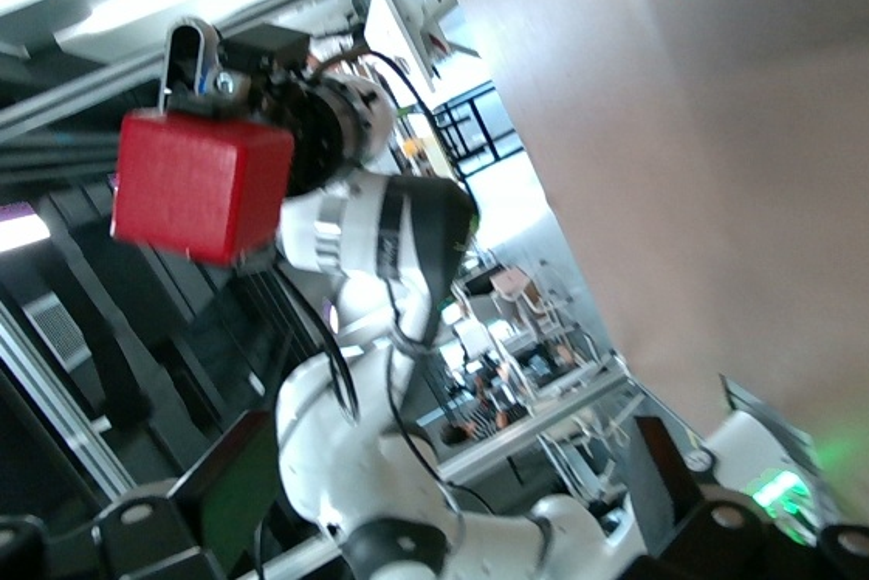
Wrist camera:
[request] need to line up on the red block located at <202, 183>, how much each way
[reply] Left by 9.9cm; up by 6.2cm.
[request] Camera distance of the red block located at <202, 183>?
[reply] Approx. 22.2cm.
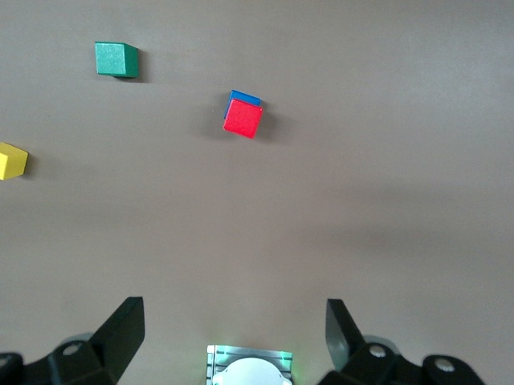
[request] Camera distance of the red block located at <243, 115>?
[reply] Approx. 47.3cm.
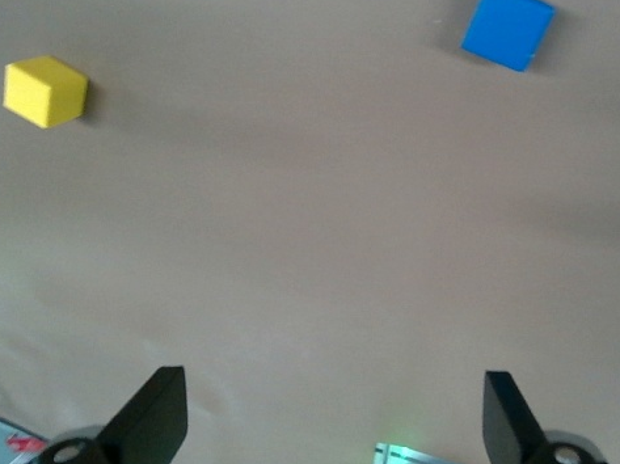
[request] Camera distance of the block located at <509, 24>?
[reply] Approx. 36.1cm.
